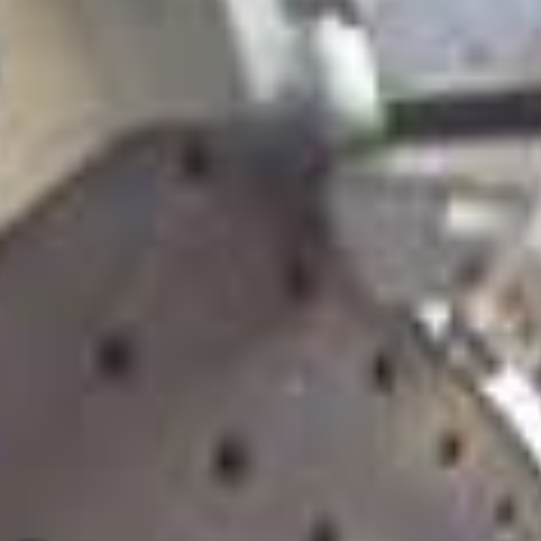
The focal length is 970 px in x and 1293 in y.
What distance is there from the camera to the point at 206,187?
0.447ft

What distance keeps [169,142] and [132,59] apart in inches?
0.65

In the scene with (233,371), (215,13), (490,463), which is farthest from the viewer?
(490,463)

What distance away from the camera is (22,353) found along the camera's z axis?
11.8 cm

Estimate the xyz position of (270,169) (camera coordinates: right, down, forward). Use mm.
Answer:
(0, -11, 144)

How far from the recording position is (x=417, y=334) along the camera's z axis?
0.170 metres

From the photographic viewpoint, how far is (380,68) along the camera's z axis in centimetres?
15.9

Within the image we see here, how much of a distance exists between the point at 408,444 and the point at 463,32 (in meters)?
0.057

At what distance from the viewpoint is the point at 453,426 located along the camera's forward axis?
0.586ft

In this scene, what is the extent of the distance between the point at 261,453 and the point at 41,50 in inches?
2.32

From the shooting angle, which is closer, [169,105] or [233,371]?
[169,105]

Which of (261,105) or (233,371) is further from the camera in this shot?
(233,371)

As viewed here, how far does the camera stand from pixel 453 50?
17.3 centimetres

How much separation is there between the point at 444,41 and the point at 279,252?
1.91 inches

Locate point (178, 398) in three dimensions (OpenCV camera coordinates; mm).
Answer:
(-13, 14, 135)

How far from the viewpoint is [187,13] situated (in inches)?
4.16

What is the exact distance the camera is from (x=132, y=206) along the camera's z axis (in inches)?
5.04

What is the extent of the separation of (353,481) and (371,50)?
54mm

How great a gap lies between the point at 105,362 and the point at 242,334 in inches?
0.83

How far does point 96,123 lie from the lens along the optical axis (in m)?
0.119

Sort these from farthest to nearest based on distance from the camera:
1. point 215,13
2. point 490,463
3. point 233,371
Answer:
point 490,463 → point 233,371 → point 215,13

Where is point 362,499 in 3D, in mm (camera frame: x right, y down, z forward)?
(16, 29, 163)

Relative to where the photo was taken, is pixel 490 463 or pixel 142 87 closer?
pixel 142 87
